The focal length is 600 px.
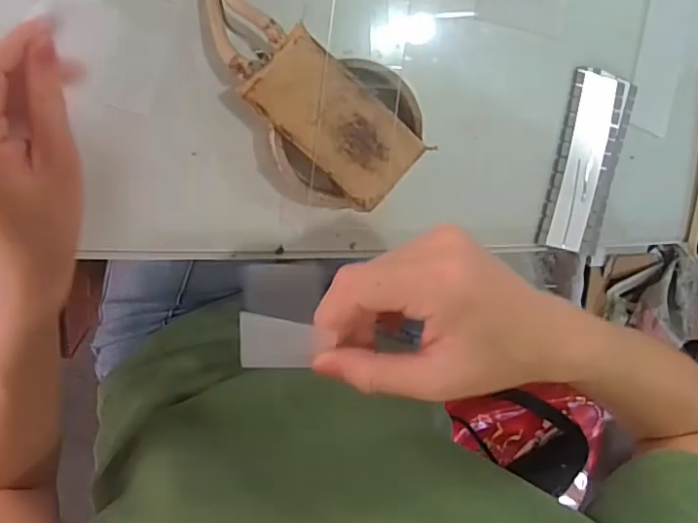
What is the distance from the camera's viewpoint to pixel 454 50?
0.36 meters

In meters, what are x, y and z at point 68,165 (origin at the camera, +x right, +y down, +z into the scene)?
(-0.129, -0.043, 0.253)

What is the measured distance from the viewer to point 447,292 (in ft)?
0.82

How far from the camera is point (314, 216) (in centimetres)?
37.8

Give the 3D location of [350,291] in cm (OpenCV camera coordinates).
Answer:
(0.1, 1.3, 25.7)

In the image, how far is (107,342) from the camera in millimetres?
508

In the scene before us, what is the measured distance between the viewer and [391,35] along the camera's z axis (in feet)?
1.16

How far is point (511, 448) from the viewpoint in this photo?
0.86m

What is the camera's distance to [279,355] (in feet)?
1.01

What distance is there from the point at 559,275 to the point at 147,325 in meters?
0.73

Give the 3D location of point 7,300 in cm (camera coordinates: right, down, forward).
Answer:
(-17.2, 2.4, 26.8)

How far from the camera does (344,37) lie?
34.4cm

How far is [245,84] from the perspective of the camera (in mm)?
317
